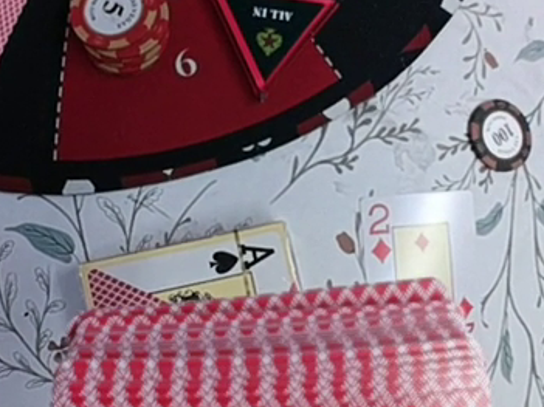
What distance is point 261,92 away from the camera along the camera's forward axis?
0.242 meters

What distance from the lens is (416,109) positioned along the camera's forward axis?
25.9 centimetres

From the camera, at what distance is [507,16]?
0.273 meters

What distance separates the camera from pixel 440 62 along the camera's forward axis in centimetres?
26.4

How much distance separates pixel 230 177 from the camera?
0.797ft

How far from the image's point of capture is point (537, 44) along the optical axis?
0.902 feet

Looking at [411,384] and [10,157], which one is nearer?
[411,384]

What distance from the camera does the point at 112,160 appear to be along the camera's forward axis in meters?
0.233

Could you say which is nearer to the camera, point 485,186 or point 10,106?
point 10,106

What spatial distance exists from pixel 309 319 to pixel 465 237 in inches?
8.06

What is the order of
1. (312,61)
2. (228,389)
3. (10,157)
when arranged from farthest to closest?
(312,61)
(10,157)
(228,389)

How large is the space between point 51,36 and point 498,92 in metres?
0.234

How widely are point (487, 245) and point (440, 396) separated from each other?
212mm

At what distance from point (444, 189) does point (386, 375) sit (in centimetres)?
20.6

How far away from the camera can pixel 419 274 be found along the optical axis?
25.3cm

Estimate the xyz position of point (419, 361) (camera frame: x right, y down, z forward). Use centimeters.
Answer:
(2.0, 2.2, 6.9)

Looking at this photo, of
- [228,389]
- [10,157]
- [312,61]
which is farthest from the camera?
[312,61]

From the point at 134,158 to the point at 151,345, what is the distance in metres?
0.176

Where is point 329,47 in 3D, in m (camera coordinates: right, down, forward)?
(0.028, -0.077, 0.252)

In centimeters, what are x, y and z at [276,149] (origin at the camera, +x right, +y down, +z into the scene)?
(0.2, -2.5, 24.7)

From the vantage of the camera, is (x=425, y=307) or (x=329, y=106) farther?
(x=329, y=106)

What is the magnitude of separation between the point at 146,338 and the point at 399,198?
20.1 centimetres

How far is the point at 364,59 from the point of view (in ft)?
0.836
